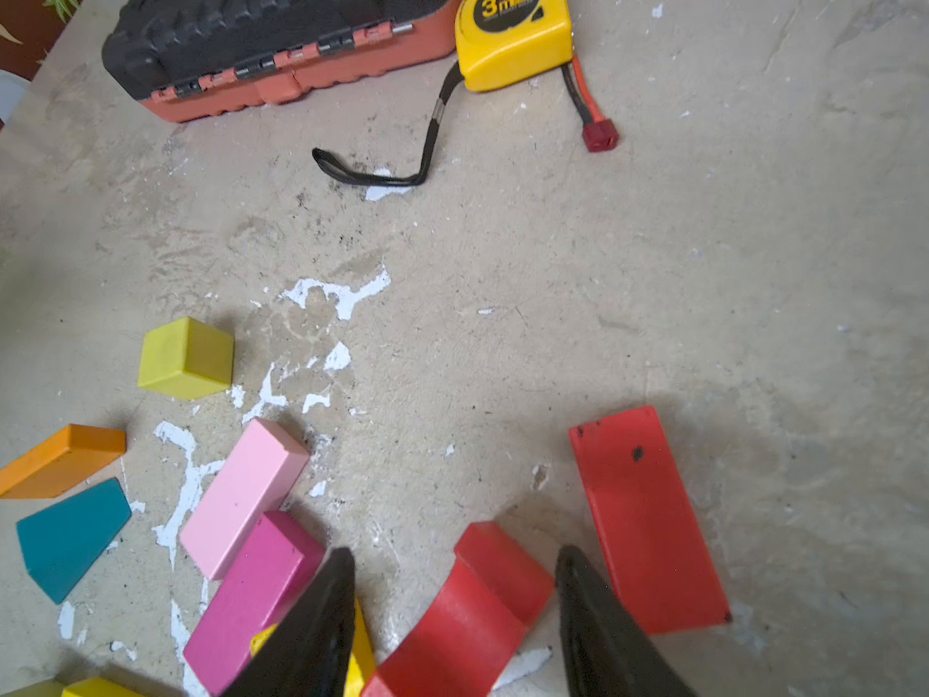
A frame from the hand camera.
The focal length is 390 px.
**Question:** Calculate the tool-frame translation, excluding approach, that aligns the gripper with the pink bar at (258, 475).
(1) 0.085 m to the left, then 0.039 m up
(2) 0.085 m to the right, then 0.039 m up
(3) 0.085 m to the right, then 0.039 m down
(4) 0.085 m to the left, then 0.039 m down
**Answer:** (4)

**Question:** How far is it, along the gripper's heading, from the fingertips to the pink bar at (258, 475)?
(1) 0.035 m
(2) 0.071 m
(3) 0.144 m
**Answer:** (2)

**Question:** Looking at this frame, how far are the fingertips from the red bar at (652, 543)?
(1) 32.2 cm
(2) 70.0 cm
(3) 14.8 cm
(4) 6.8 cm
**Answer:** (4)

